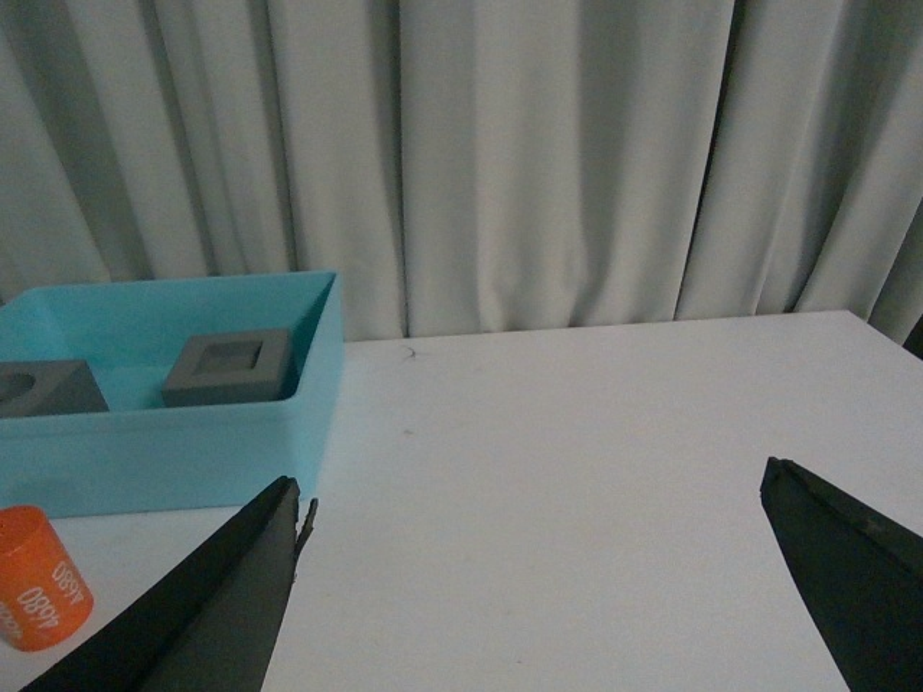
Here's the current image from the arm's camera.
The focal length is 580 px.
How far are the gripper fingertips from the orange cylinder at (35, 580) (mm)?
Approximately 364mm
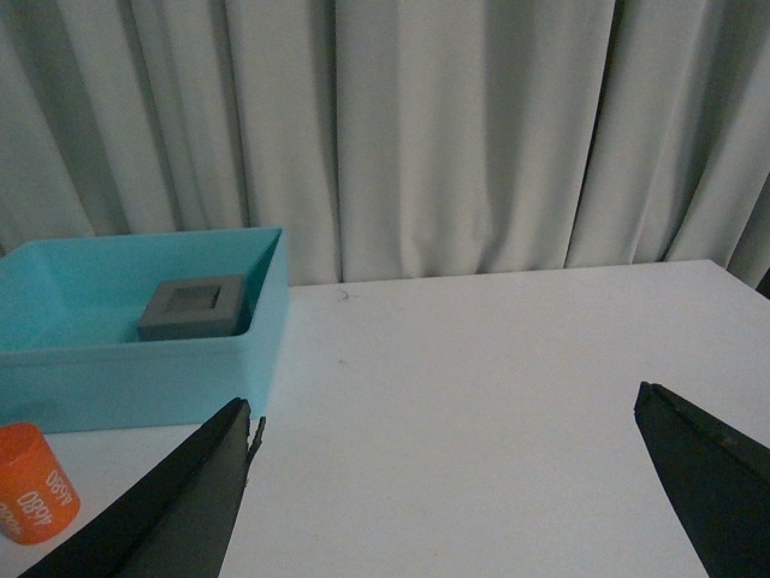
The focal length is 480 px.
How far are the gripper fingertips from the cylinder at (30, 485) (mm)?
Approximately 363mm
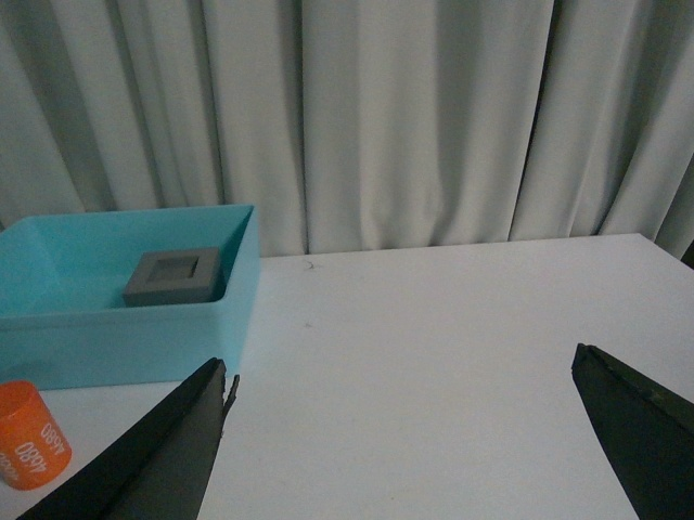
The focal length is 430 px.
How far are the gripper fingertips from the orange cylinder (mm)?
Approximately 361mm
